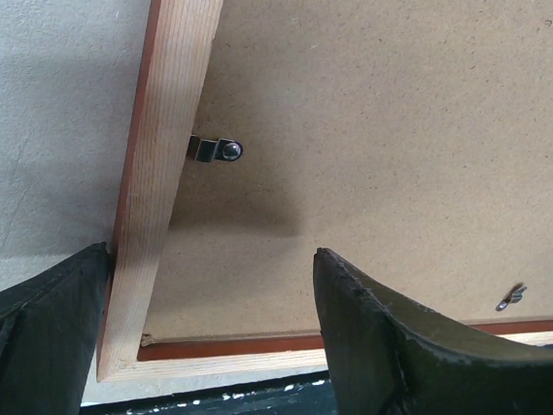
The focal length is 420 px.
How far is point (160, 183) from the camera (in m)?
0.132
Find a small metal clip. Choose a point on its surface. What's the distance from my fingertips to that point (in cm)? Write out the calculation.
Where the fingertips would meet: pixel (211, 254), depth ≈ 14.8 cm
Small metal clip: pixel (514, 295), depth ≈ 24.9 cm
Ahead = object depth − fingertip depth = 24.9 − 14.8 = 10.1 cm
Right of the fingertips ≈ 17.7 cm
Down from the fingertips ≈ 4.2 cm
Total distance = √(ahead² + right² + down²) = √(10.1² + 17.7² + 4.2²) = 20.8 cm
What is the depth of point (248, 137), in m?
0.140
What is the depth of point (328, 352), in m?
0.124
